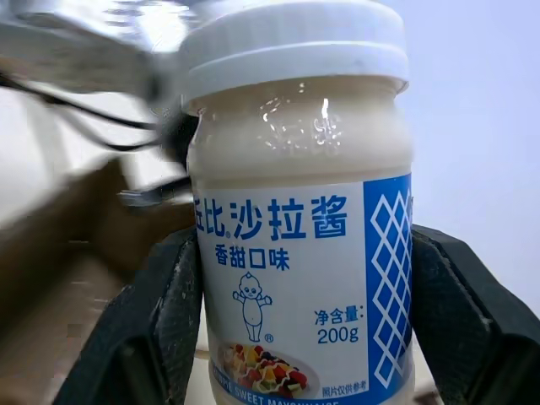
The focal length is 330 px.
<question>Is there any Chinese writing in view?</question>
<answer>Yes, there are Chinese characters in the picture.</answer>
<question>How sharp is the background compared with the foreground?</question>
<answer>Background blurry, foreground fairly sharp</answer>
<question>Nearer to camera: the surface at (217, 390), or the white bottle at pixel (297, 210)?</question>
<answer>the white bottle at pixel (297, 210)</answer>
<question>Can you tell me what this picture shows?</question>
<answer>A black gripper is holding a jar of creamy white salad dressing with a blue and white label, in front of a blurry background.</answer>
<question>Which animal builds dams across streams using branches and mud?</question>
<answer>The beaver</answer>
